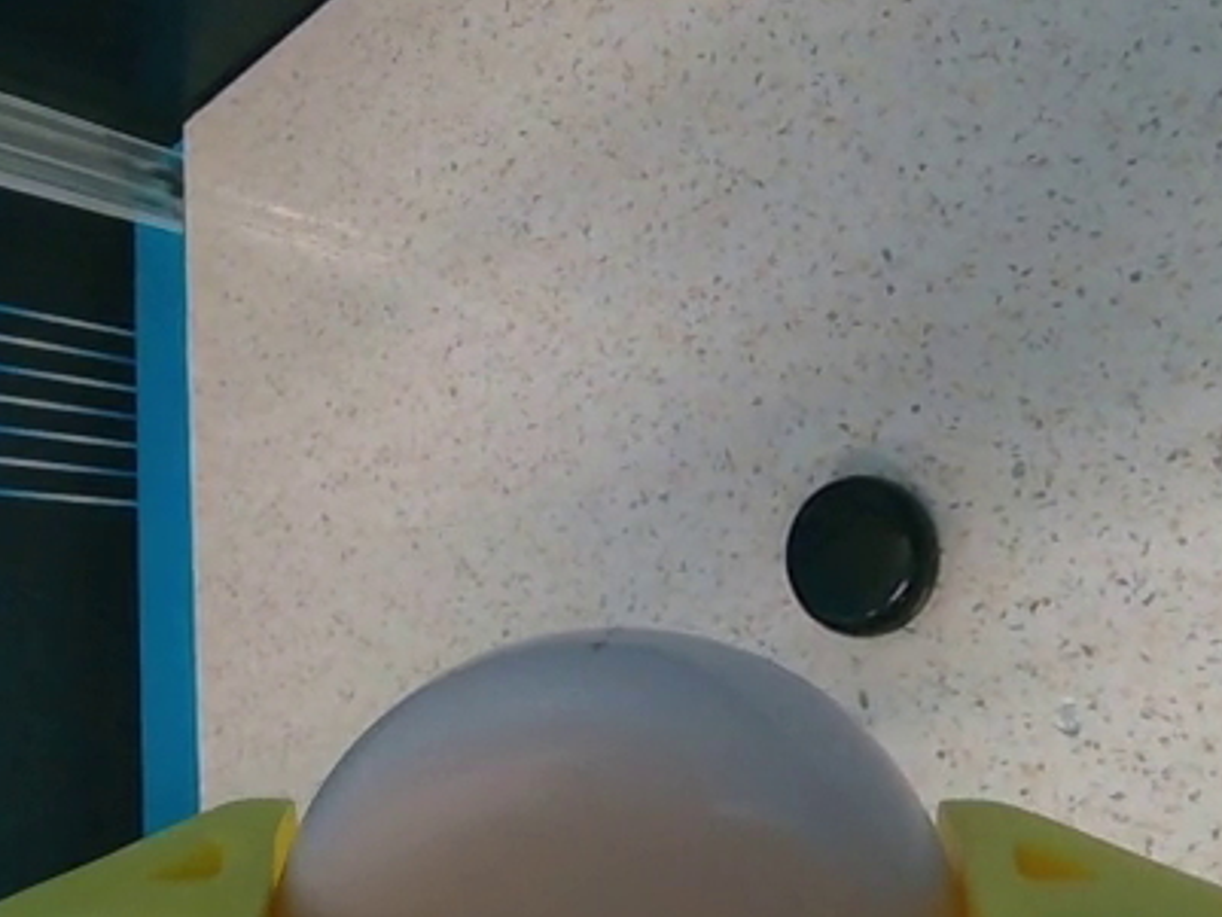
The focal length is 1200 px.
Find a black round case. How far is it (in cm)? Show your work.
Position in the image: (863, 555)
Edge pixels: (862, 476), (862, 638)
Apparent size = 638 - 476 = 162 px
True size: about 4.9 cm
Depth = focal length * true size / apparent size = 1200 * 4.9 / 162 = 36.3 cm
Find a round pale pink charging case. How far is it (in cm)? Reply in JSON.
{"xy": [620, 897], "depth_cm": 7.2}
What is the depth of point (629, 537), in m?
0.443
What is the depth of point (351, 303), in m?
0.584
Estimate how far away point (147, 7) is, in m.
0.638
